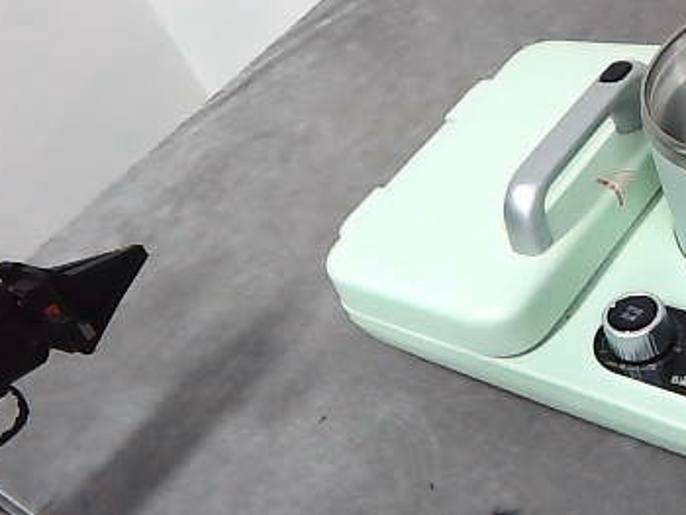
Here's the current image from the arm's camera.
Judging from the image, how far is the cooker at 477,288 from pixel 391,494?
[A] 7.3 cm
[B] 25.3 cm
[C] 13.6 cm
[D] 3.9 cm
[C]
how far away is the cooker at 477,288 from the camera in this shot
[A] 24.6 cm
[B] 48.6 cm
[B]
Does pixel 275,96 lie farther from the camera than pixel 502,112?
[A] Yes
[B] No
[A]
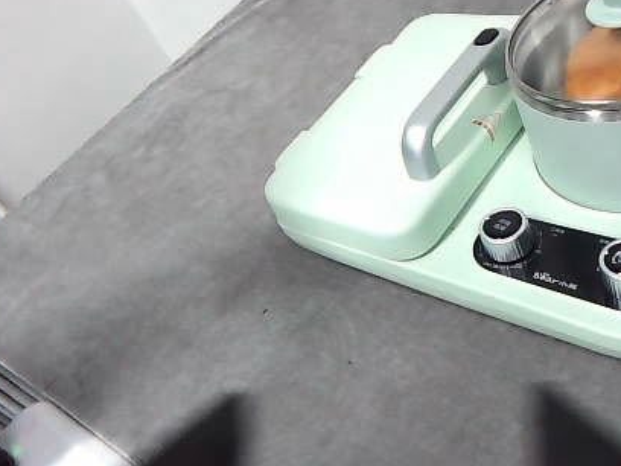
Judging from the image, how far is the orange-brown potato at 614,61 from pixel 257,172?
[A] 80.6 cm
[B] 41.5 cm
[B]
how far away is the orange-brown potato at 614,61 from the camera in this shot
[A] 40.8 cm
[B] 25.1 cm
[A]
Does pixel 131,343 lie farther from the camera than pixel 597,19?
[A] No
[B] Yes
[B]
